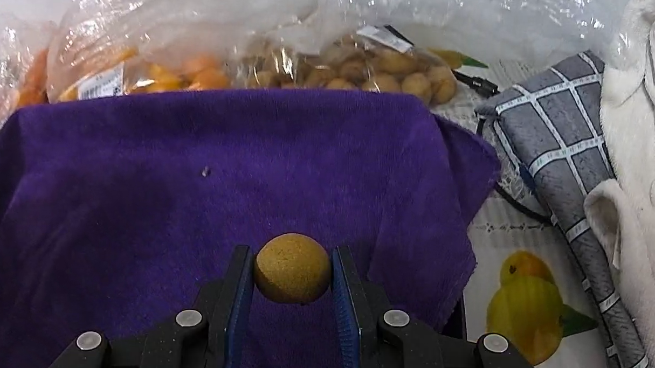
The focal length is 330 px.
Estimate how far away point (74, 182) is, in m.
0.198
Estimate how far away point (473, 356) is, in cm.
6.3
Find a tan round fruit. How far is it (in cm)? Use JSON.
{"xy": [292, 267], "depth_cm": 10.7}
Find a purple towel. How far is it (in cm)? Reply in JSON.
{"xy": [119, 204], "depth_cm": 18.4}
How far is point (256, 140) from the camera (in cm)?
19.7
